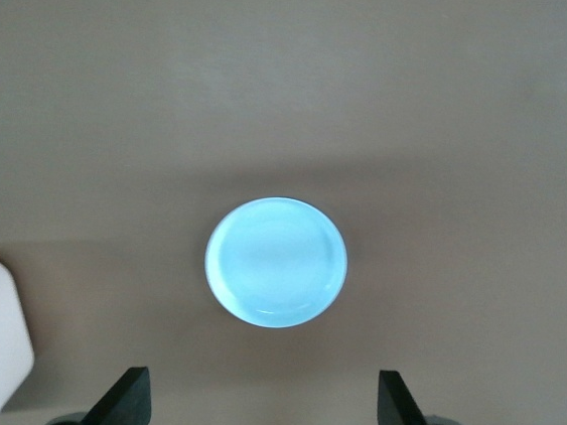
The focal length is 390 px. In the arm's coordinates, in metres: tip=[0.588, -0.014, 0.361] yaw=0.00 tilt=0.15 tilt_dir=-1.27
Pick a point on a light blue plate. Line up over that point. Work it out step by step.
Light blue plate: pixel (276, 255)
Where the gripper would land: (269, 212)
Offset right in the picture ≈ 0.007 m
Offset up in the picture ≈ -0.060 m
Picture right, in the arm's axes = (cos(yaw), sin(yaw)) = (cos(0.00), sin(0.00)) = (1.000, 0.000)
Picture up, in the arm's axes = (-sin(yaw), cos(yaw)) = (0.000, 1.000)
Move = offset right * picture right + offset up * picture up = 0.007 * (1.000, 0.000) + (-0.060) * (0.000, 1.000) = (0.007, -0.060) m
Target = tip + move = (0.588, -0.014) + (0.007, -0.060) = (0.595, -0.074) m
Distance to move = sqrt(0.007^2 + (-0.060)^2) = 0.060 m
Lined up already (within 0.02 m)? 0.060 >= 0.02, so no
